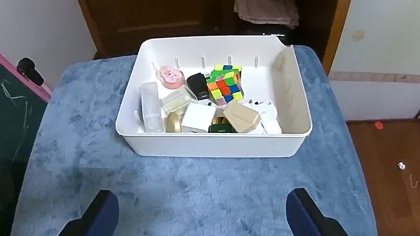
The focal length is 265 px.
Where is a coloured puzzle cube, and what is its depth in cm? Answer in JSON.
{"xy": [224, 84], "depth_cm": 48.0}
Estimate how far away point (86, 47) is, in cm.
147.8
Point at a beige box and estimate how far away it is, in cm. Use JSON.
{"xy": [242, 118], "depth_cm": 42.7}
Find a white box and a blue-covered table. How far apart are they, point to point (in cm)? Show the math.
White box: at (198, 118), depth ≈ 47.0 cm
Blue-covered table: at (200, 226), depth ≈ 38.3 cm
Offset across the image ≈ 16.6 cm
Depth offset = 47.0 - 38.3 = 8.7 cm
Total distance = sqrt(offset across the image^2 + depth offset^2) = sqrt(16.6^2 + 8.7^2) = 18.7 cm
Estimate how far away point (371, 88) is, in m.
1.032
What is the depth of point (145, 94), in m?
0.475
